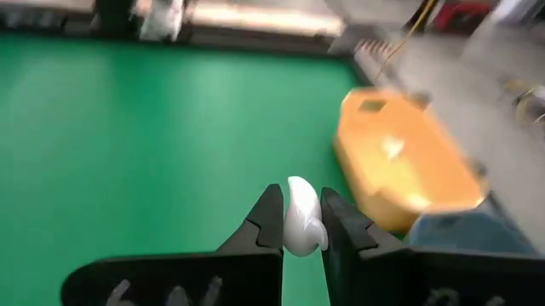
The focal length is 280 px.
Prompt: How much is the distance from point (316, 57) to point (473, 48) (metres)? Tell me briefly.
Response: My estimate is 3.361 meters.

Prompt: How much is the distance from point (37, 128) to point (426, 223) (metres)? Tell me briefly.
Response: My estimate is 0.370 meters.

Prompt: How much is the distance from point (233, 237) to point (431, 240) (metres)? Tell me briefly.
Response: My estimate is 0.227 meters.

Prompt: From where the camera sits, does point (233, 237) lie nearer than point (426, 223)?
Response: Yes

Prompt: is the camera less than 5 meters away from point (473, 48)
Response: Yes

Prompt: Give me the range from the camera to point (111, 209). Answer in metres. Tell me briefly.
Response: 0.231 meters.

